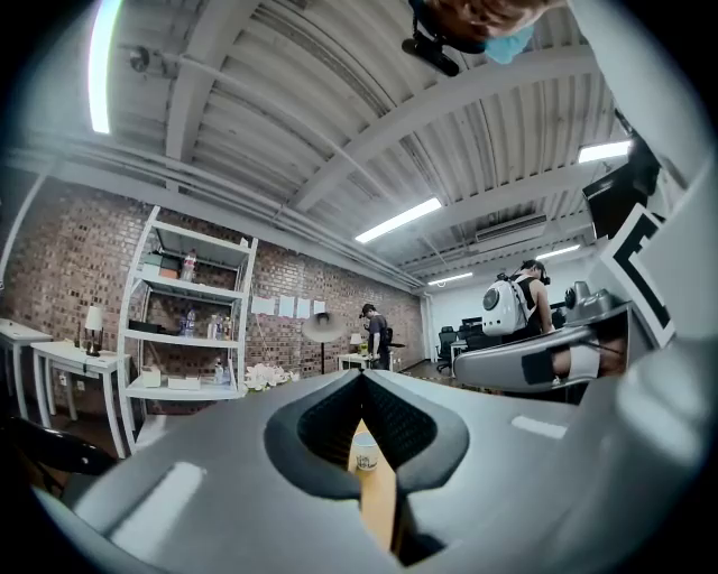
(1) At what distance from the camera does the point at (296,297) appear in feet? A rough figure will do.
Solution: Depth: 8 feet.
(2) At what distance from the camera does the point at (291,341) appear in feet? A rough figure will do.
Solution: Depth: 7 feet.
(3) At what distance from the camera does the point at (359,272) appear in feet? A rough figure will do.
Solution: Depth: 11 feet.
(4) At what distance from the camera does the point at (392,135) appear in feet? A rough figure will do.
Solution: Depth: 4 feet.
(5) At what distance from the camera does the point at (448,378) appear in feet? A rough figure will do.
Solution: Depth: 10 feet.
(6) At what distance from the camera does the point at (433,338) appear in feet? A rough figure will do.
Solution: Depth: 16 feet.
